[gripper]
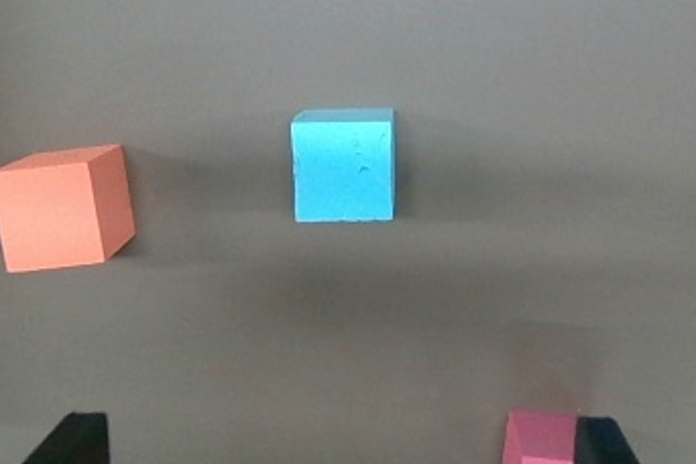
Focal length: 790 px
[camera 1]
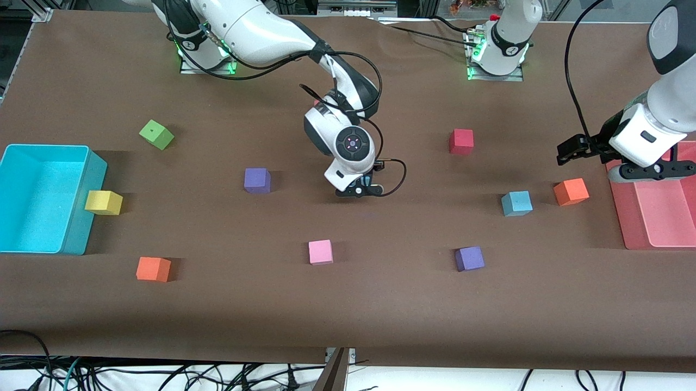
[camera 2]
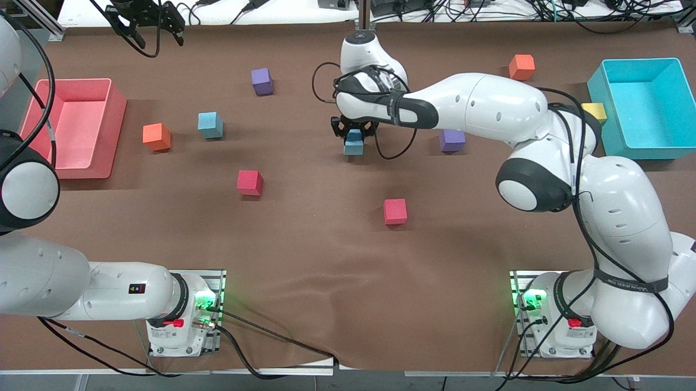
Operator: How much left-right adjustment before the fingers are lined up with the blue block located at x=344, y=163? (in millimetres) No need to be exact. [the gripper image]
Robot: Left: 19 millimetres.
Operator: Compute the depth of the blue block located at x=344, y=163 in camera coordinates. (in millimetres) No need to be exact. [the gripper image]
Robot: About 459 millimetres.
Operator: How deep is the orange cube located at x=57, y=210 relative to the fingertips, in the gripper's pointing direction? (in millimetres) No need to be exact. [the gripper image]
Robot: About 299 millimetres.
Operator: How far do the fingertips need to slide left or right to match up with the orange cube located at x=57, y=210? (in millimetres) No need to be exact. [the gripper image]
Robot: Left: 189 millimetres.
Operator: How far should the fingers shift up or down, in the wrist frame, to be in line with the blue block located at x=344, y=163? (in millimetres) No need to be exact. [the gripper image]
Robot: Up: 21 millimetres.
